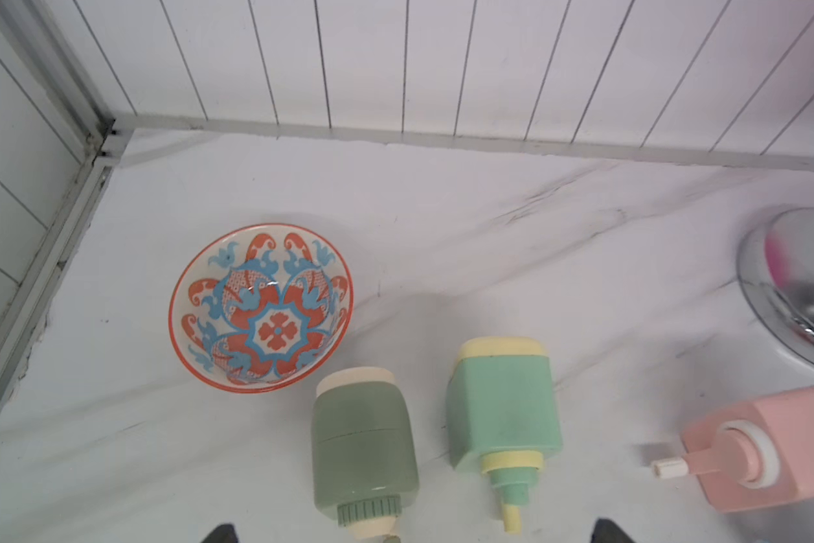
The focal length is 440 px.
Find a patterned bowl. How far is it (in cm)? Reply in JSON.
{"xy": [260, 311], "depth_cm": 33.4}
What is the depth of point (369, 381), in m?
0.24
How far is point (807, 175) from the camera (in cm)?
44.5
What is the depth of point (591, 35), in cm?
36.7
